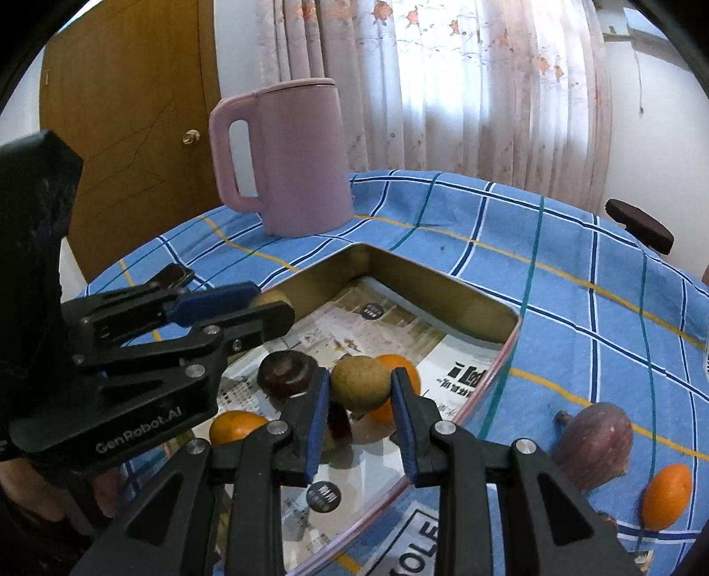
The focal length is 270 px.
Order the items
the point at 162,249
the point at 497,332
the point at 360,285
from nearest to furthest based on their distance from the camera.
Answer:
1. the point at 497,332
2. the point at 360,285
3. the point at 162,249

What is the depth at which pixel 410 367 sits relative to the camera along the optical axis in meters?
0.15

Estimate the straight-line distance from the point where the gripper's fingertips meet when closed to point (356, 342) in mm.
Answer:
75

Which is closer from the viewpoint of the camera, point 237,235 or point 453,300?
point 453,300

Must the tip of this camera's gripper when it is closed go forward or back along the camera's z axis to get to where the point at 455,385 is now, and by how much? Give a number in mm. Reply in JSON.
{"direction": "forward", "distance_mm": 33}

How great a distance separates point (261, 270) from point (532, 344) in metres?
0.28

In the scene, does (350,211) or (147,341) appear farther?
(350,211)

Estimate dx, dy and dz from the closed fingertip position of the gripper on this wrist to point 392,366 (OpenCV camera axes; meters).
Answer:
(0.018, -0.003, 0.014)

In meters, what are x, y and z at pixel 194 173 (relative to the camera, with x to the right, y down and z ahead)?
(-0.600, -0.486, 0.782)

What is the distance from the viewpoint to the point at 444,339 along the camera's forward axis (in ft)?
0.64

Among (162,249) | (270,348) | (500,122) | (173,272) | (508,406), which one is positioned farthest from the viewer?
(500,122)

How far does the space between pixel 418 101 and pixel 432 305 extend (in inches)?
41.26

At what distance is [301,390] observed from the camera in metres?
0.15

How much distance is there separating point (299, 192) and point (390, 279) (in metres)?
0.19

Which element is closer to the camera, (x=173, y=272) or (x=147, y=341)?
(x=147, y=341)

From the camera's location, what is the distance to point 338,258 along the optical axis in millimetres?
223

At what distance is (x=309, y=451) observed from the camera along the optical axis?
73mm

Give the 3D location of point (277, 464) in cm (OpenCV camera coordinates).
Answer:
(-2.3, 4.5, 6.6)

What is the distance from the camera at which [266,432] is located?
75 millimetres

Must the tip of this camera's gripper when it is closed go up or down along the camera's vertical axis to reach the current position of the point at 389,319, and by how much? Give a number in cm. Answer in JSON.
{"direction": "up", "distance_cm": 2.5}

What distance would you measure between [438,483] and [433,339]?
0.457 feet

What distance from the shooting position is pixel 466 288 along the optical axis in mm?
173

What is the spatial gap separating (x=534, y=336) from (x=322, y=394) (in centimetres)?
18.1

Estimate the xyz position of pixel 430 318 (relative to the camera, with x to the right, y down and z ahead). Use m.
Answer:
(0.058, 0.011, 0.213)

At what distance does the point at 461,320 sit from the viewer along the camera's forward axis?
192mm

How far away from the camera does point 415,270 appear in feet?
0.66

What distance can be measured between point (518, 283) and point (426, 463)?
9.30 inches
